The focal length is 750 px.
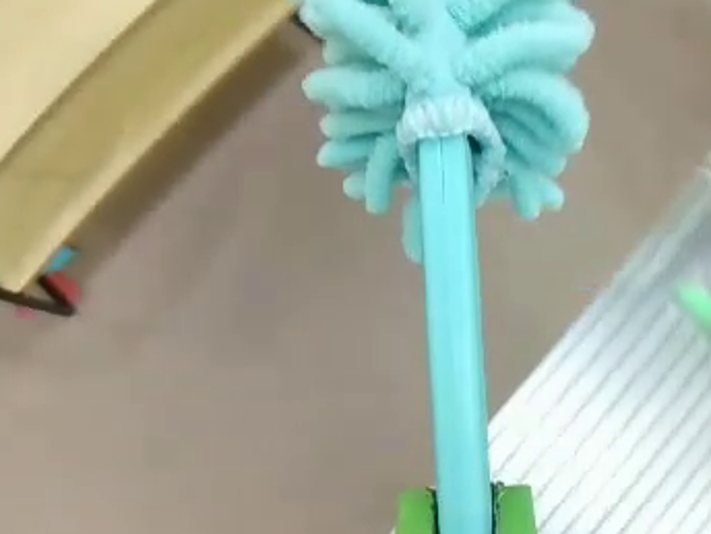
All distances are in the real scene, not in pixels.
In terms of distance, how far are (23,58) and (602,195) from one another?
608 mm

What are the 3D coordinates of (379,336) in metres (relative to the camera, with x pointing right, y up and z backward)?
(0.024, -0.071, -0.767)

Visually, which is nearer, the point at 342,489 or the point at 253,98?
the point at 342,489

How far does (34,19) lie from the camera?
44.2 cm

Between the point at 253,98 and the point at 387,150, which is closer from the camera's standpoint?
the point at 387,150

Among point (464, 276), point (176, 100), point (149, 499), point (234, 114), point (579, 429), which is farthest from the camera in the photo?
point (579, 429)

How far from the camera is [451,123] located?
0.125 metres

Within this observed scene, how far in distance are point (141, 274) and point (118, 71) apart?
226 mm

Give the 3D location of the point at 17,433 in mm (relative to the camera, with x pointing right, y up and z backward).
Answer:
(-363, -171, -734)

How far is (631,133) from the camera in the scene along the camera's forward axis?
2.671ft

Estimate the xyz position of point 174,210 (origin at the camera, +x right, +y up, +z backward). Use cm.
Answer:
(-19.0, 6.1, -77.5)

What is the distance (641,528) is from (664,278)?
334mm

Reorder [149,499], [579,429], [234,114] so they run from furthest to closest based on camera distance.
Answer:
[579,429] > [234,114] > [149,499]

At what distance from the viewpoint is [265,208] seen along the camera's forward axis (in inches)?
30.70

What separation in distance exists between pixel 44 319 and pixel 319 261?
0.300 metres

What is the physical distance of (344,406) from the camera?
75.5 cm

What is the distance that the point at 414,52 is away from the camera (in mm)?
123

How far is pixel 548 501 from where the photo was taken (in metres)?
0.891

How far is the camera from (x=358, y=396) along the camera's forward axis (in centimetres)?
75.8

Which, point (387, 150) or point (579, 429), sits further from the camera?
point (579, 429)

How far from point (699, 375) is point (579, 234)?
0.307 m

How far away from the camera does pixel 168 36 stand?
24.87 inches

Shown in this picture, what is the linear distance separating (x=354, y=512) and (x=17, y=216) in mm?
435
